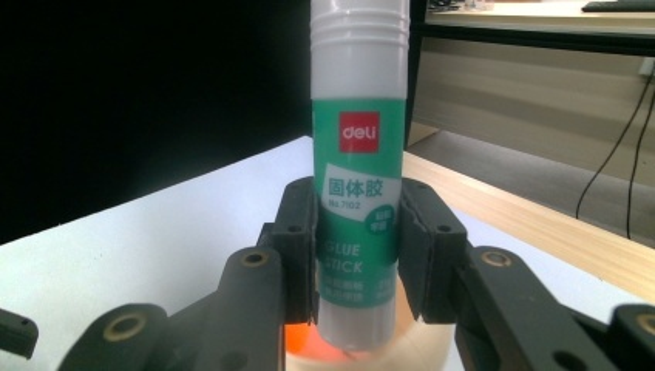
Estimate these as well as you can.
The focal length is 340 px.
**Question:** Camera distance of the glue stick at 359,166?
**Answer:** 8.6 cm.

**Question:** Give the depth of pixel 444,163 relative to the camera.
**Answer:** 181.4 cm.

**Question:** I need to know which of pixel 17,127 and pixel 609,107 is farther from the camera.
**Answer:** Pixel 609,107.

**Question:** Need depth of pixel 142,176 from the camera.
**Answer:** 73.8 cm.

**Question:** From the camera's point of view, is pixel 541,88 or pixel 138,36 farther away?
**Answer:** Pixel 541,88.

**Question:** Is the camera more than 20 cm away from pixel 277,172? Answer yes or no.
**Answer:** Yes.

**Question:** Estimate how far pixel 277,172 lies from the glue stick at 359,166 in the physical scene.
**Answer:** 36.1 cm.

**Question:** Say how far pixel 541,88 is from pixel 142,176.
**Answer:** 130.7 cm.

